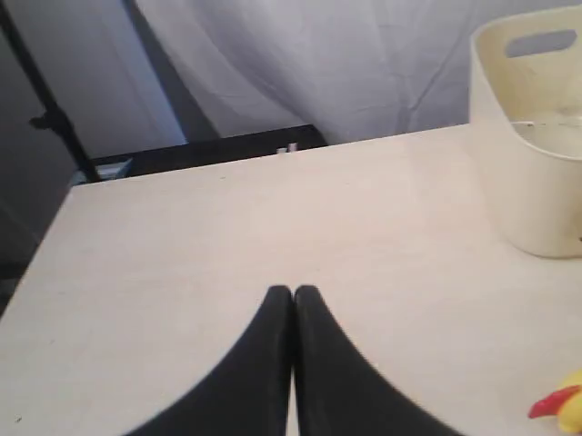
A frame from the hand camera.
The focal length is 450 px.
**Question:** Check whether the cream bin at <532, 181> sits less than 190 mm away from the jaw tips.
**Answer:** No

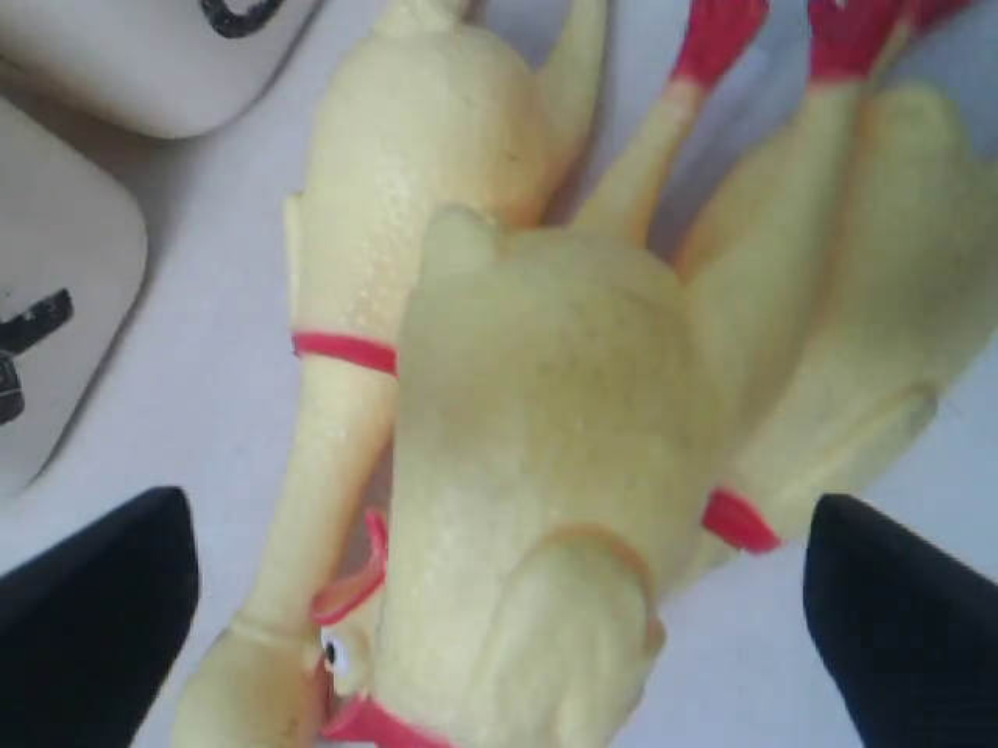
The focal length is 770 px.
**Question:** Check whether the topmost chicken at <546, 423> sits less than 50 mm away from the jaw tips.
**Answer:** Yes

